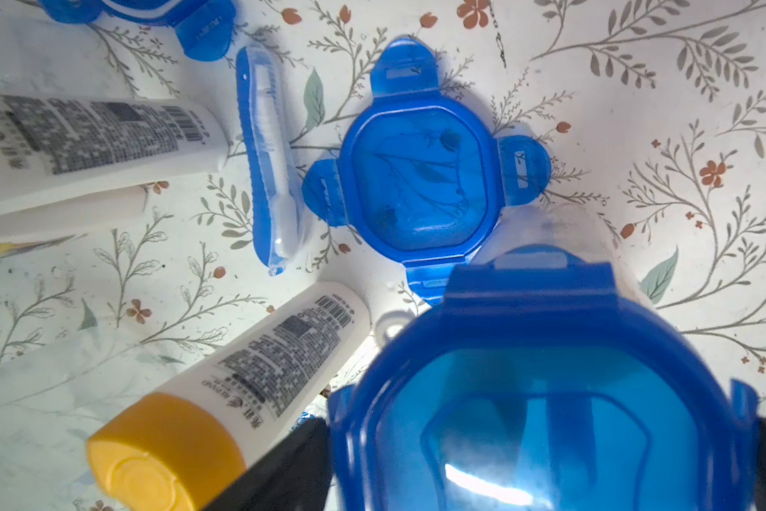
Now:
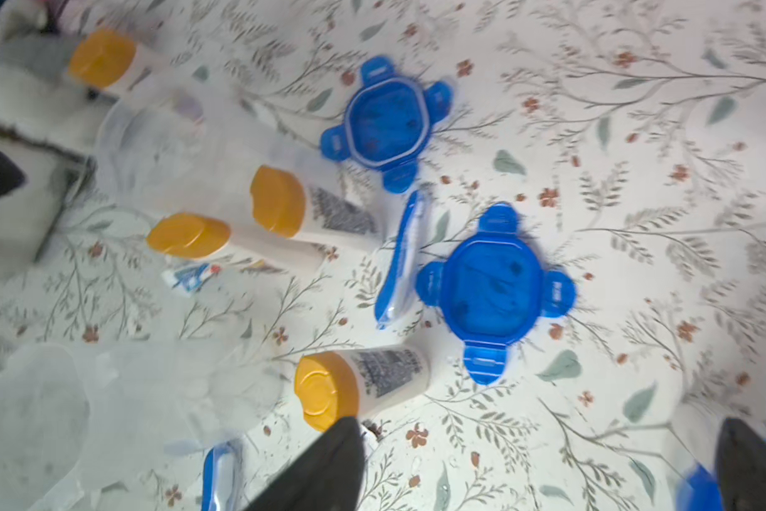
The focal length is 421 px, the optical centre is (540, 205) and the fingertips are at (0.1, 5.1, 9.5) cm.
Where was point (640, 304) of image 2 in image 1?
[645, 152]
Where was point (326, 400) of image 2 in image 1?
[168, 491]
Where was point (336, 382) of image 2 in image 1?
[171, 462]
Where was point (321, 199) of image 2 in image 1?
[19, 122]
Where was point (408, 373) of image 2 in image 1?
[331, 336]
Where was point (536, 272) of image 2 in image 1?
[484, 140]
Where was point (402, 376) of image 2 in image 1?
[320, 348]
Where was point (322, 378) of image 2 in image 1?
[141, 464]
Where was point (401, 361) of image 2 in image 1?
[314, 326]
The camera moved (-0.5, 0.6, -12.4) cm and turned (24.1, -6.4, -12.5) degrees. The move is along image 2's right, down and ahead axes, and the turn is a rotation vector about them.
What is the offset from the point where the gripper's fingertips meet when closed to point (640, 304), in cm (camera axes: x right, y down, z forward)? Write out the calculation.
In image 1: (645, 152)
Lens distortion: small, but non-square pixels can throw off triangulation
Depth ≈ 32.4 cm
Right of the camera ≈ 7.7 cm
Down from the camera ≈ 7.2 cm
Offset = (right, down, depth) − fingertips = (7.7, 7.2, 32.4) − (0.1, 5.1, 9.5) = (7.6, 2.1, 22.9) cm
Is that point where the fingertips would close? no
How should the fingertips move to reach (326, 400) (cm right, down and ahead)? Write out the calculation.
In image 1: (168, 491)
Lens distortion: small
Corrected for the turn = (168, 491) rotated by (-24.1, 6.4, 12.5) degrees = (22, 670)
Disparity in x = 22 − 326 = -304 px
Pixels from centre = 22 − 540 = -518 px
Depth = (focal length × move right − pixels from centre × move ahead) / disparity = (421 × (-0.5) − (-518) × (-12.4)) / (-304) = (-210.5 − 6423.2) / (-304) = -6633.7 / (-304) = 21.8 cm
Right of the camera ≈ -11.1 cm
Down from the camera ≈ 9.5 cm
Offset = (right, down, depth) − fingertips = (-11.1, 9.5, 21.8) − (0.1, 5.1, 9.5) = (-11.2, 4.4, 12.3) cm
Is that point where the fingertips would close? no
